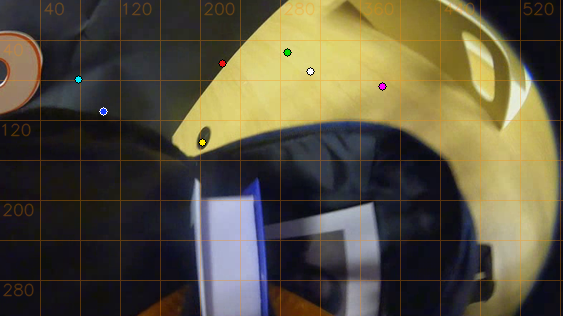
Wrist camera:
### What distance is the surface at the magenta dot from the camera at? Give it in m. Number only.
0.228

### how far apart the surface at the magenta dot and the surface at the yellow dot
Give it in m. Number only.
0.362

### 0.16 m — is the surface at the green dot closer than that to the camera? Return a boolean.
false

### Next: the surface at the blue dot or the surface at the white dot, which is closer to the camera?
surface at the white dot

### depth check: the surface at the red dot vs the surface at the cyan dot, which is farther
surface at the red dot

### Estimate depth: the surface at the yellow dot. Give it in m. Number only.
0.452

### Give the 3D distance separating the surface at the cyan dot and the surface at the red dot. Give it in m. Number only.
0.304

